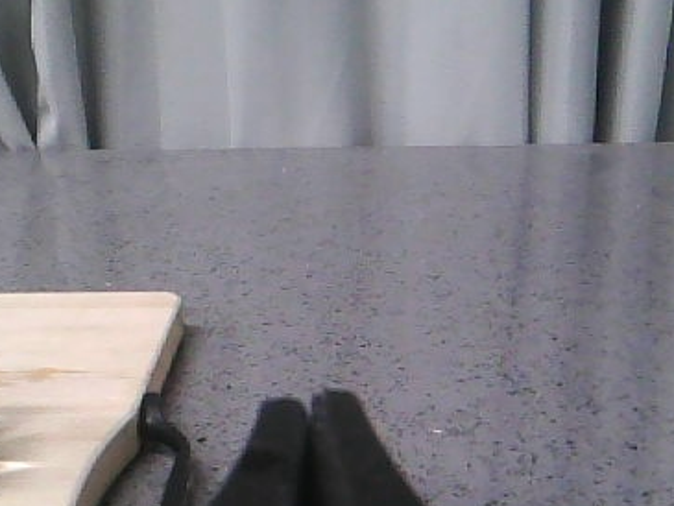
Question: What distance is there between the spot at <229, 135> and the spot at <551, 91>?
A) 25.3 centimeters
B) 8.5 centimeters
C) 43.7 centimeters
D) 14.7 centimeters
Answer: A) 25.3 centimeters

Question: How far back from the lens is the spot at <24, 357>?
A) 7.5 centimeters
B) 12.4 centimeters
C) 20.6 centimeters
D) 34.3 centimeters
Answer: D) 34.3 centimeters

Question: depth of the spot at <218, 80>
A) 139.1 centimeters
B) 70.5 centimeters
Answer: B) 70.5 centimeters

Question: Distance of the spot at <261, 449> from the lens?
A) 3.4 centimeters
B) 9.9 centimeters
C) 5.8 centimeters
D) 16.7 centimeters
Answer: B) 9.9 centimeters

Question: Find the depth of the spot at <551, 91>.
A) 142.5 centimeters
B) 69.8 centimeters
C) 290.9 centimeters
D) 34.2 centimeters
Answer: B) 69.8 centimeters

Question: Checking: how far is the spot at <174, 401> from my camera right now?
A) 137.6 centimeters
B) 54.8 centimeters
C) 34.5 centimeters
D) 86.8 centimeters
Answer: C) 34.5 centimeters

